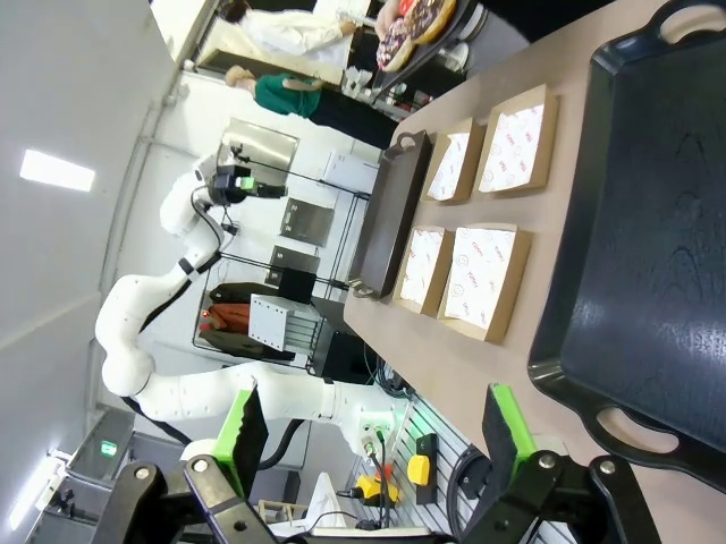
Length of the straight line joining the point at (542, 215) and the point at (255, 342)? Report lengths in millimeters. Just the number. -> 3611
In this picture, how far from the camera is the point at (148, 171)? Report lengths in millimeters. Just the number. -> 3746
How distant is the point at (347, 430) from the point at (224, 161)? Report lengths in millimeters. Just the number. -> 713
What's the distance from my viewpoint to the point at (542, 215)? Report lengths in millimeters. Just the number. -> 461
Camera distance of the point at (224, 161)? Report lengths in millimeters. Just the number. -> 864
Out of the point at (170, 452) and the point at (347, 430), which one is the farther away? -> point at (170, 452)
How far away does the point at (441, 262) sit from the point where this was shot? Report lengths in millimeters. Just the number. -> 655
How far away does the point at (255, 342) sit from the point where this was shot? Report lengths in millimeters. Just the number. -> 3784
